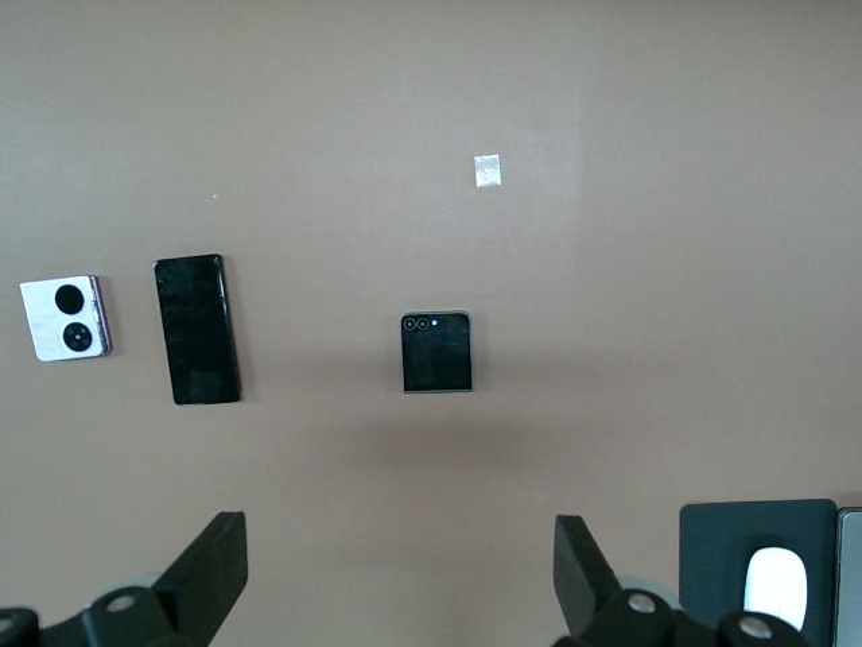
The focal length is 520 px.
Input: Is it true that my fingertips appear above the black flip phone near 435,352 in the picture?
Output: No.
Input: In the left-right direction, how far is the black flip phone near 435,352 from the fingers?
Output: Measured left/right from the fingertips, the black flip phone near 435,352 sits 1.0 cm to the right.
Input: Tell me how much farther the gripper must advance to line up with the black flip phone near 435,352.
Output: The gripper's remaining advance to be level with the black flip phone near 435,352 is 37.8 cm.
